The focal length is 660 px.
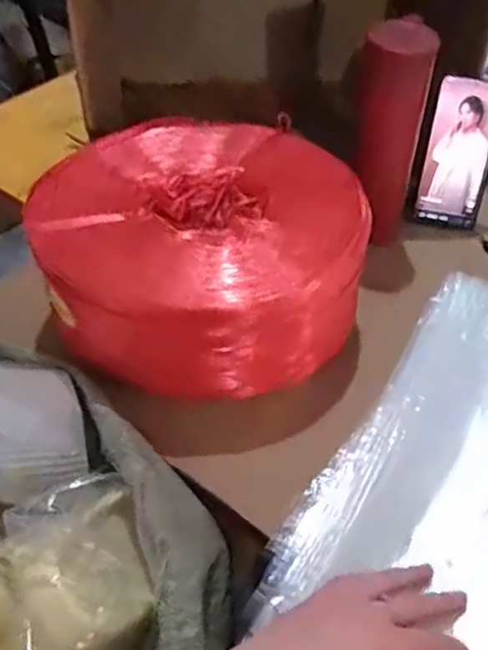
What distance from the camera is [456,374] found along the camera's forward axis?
1.808 feet

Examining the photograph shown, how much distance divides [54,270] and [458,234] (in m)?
0.452

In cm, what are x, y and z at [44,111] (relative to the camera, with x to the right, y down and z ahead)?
(-26.8, -28.7, 96.9)

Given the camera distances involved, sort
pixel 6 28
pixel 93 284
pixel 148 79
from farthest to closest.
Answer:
pixel 6 28, pixel 148 79, pixel 93 284

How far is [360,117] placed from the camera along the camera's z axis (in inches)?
26.34

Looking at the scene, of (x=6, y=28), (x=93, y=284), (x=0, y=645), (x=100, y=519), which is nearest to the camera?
(x=0, y=645)

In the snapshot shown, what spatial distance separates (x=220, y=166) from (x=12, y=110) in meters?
0.426

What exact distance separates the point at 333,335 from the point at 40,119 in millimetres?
587

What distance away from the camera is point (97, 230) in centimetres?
56.8

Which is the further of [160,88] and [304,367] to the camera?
[160,88]

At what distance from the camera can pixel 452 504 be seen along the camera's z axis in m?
0.482

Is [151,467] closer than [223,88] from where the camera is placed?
Yes

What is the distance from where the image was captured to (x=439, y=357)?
1.835 feet

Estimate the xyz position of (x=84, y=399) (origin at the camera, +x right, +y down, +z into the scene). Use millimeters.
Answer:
(-129, 62, 551)

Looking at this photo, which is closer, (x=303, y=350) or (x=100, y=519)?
(x=100, y=519)

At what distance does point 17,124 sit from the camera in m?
0.944

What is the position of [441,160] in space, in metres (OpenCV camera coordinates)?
(0.222, -0.184, 0.737)

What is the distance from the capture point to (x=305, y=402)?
2.061 feet

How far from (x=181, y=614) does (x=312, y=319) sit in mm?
270

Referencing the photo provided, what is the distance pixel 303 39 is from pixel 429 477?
684 mm

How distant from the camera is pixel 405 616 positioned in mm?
396

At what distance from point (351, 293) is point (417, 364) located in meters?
0.087

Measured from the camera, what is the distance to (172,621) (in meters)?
0.420
